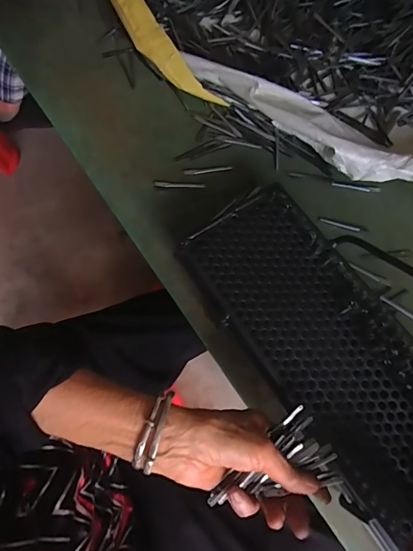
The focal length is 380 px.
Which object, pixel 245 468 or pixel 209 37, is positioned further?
pixel 209 37

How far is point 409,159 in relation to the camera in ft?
1.512

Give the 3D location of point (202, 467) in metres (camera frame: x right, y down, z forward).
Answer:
(-0.003, 0.147, 0.306)

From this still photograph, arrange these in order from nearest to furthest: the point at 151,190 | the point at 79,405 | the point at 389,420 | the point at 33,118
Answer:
the point at 79,405 < the point at 389,420 < the point at 151,190 < the point at 33,118

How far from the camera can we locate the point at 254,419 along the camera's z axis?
1.135 feet

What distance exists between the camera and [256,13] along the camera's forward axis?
59.2 cm

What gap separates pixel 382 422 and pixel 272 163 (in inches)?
13.40

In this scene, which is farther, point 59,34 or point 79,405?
point 59,34

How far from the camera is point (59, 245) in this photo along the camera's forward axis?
1.107 m

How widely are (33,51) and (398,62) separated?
57.5 cm

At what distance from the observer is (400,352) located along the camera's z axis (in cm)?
38.1

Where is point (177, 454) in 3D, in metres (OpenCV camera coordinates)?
(-0.022, 0.135, 0.299)

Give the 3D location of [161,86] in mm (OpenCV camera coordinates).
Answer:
(-68, -289, 556)

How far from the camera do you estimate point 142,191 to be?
50.8 centimetres

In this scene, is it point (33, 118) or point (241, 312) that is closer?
point (241, 312)

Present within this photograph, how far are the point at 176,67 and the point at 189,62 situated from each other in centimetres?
2.1

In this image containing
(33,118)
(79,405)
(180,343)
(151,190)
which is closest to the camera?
(79,405)

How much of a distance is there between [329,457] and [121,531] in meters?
0.218

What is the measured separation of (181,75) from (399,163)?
32.4 cm

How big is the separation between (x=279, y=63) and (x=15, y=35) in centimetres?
42.6

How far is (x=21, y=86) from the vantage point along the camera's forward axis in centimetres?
101.1

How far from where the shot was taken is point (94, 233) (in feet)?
3.615

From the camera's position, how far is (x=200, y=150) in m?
0.527
